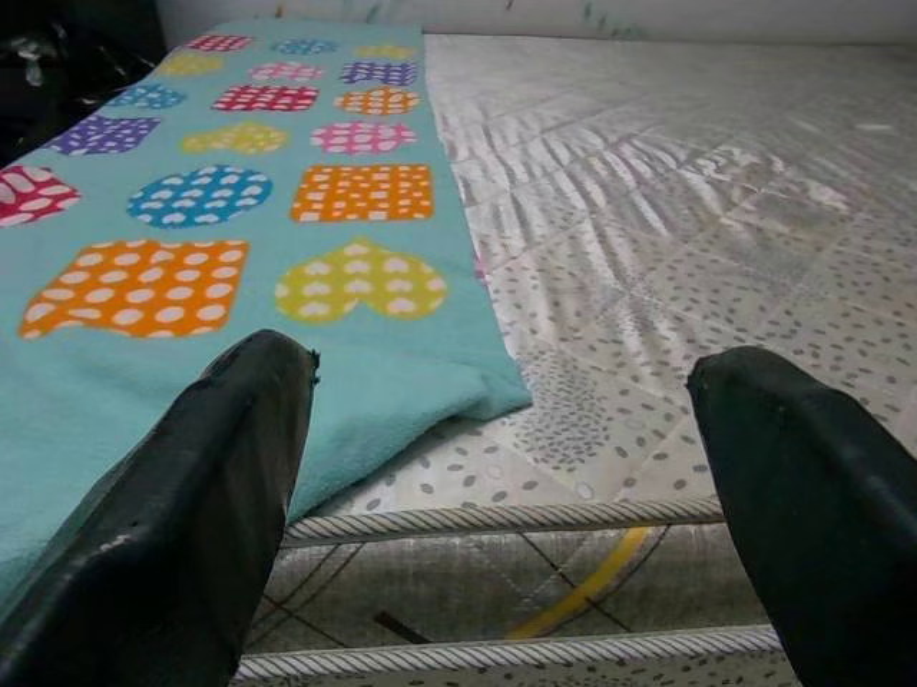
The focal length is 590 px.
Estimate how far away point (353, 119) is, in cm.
79.8
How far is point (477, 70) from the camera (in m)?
1.07
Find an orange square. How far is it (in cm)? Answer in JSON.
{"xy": [335, 192], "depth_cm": 60.1}
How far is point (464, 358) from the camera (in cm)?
38.7
